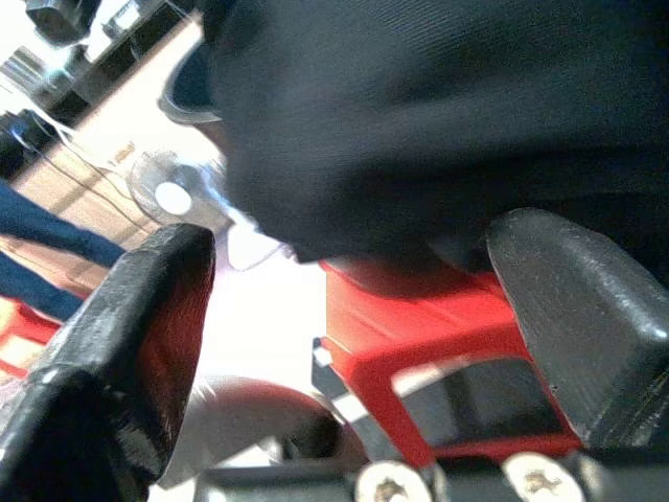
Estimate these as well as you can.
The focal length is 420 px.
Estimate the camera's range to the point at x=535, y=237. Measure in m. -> About 0.084 meters
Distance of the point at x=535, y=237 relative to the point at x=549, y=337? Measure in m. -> About 0.020 meters
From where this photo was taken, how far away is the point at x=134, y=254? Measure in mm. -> About 74 millimeters
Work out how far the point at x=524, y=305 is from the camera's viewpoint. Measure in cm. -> About 9.0 centimeters
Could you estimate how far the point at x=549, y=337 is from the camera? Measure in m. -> About 0.081 meters
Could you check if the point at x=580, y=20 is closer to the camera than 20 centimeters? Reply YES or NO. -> YES
